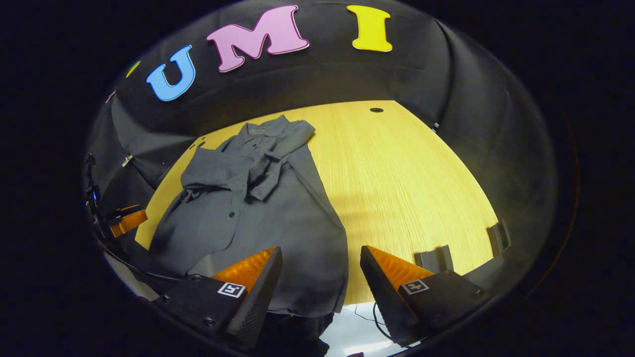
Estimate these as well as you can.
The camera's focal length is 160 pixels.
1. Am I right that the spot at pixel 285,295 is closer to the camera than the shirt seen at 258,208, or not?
Yes.
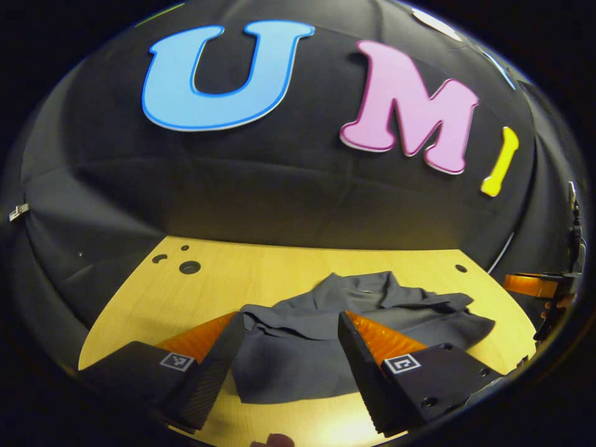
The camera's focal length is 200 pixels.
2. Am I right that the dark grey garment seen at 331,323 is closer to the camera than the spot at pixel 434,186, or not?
Yes.
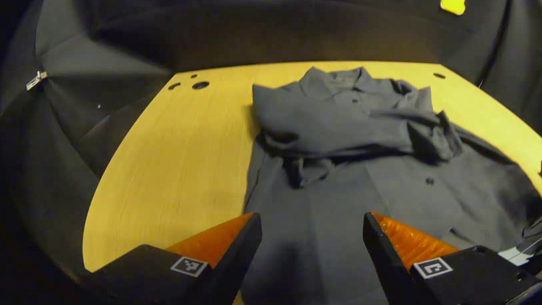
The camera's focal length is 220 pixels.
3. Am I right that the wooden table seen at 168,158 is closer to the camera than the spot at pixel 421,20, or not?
Yes.
